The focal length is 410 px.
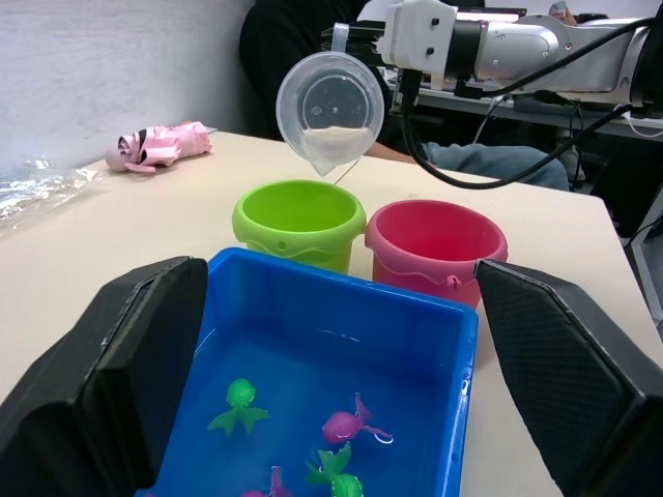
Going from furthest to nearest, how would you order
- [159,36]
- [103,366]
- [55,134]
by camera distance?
[159,36] > [55,134] > [103,366]

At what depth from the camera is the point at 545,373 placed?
7.2 centimetres

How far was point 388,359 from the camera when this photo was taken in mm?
308

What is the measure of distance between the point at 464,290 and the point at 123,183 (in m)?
0.542

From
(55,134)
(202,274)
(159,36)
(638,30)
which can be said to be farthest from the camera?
(159,36)

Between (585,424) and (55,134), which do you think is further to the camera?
(55,134)

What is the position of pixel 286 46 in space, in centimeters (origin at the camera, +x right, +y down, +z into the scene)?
(-9.0, -42.8, 85.7)

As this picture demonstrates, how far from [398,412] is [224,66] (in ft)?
2.901

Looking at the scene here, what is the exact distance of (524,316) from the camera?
0.260 feet

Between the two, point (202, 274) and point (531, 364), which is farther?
point (202, 274)

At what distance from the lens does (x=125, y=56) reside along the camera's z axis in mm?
722

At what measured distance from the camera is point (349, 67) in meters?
0.333

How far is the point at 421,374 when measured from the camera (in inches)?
11.85

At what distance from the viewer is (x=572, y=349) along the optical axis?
0.214 ft

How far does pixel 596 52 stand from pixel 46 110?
2.272 feet

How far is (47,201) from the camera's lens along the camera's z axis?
0.536 meters

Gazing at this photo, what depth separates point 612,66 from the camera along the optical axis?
0.944 feet

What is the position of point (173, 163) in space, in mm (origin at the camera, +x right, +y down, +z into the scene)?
(-267, -146, 698)

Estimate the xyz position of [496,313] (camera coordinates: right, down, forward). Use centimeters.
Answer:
(3.8, 1.5, 9.2)

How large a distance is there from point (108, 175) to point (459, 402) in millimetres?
634

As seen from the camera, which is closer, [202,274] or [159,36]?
[202,274]

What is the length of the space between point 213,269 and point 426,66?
226mm

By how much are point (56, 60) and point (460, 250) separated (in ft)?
2.115
